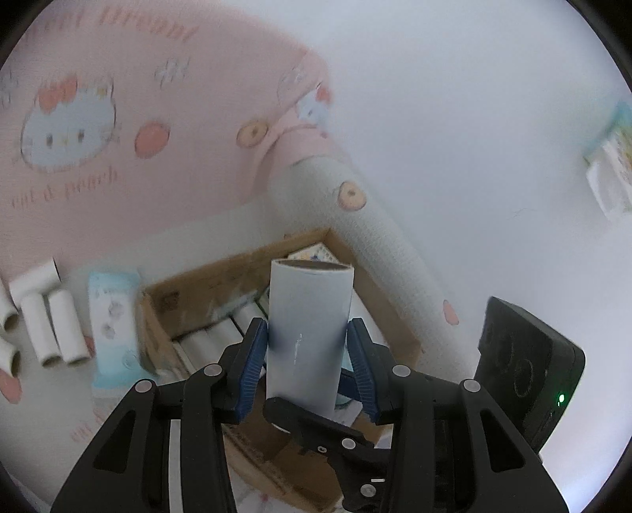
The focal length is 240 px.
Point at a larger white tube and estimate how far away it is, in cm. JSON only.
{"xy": [310, 294], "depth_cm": 10.4}
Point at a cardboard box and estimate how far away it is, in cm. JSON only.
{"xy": [181, 305], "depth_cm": 21.6}
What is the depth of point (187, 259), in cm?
40.9
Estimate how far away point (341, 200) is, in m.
0.408
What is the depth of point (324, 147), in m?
0.440
